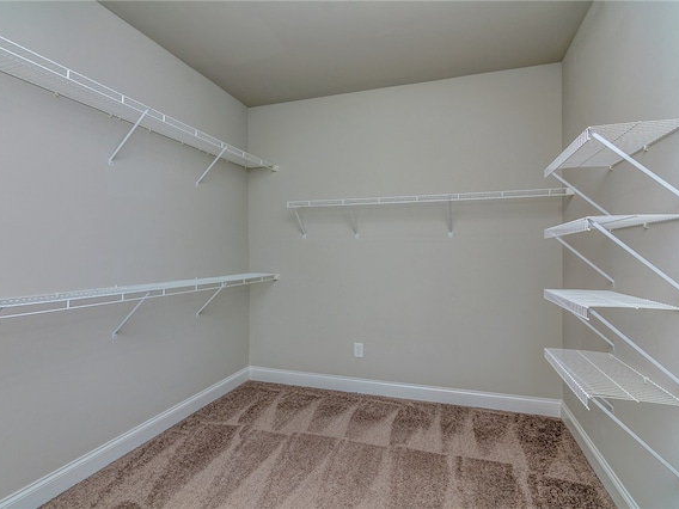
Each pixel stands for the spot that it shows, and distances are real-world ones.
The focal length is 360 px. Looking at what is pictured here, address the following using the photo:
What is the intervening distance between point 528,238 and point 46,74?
2.76m

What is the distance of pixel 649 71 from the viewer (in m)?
1.34

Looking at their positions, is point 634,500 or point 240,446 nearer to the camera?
point 634,500

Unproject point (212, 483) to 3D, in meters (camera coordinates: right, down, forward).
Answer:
(-0.61, 1.10, 1.70)

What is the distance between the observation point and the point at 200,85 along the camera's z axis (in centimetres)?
250

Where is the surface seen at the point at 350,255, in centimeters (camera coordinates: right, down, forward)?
(9, 0, 286)

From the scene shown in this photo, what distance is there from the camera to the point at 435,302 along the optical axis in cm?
266

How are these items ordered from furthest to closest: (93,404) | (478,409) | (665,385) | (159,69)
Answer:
1. (478,409)
2. (159,69)
3. (93,404)
4. (665,385)

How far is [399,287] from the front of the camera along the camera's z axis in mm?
2740

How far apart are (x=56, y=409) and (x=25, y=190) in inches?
38.4

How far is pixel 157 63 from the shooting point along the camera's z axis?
6.98 ft

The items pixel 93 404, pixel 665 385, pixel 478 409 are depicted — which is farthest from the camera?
pixel 478 409

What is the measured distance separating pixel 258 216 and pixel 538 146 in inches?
85.5

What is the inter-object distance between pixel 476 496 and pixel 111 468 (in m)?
1.78

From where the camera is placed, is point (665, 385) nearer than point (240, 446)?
Yes

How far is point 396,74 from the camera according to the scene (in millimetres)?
2551

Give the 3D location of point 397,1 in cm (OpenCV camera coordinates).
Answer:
(29, -127, 181)

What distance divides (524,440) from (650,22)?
2.09m

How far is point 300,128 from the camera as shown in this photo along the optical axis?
2.98 meters

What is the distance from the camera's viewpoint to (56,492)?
5.12 ft

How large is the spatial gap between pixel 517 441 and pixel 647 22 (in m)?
2.09

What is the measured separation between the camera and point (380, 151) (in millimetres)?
2776
